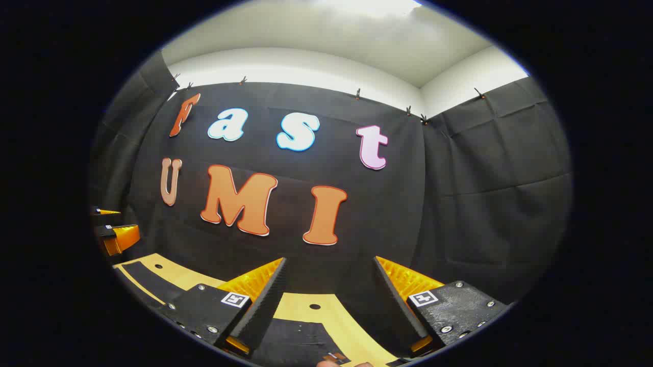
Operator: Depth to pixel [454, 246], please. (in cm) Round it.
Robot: 62 centimeters
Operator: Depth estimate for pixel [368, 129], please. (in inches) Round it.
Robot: 33 inches
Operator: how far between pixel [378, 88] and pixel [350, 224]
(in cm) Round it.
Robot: 139 centimeters
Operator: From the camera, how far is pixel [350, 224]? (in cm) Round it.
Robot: 73 centimeters
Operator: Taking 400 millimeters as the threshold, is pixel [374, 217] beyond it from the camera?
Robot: yes
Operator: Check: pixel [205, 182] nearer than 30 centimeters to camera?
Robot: no
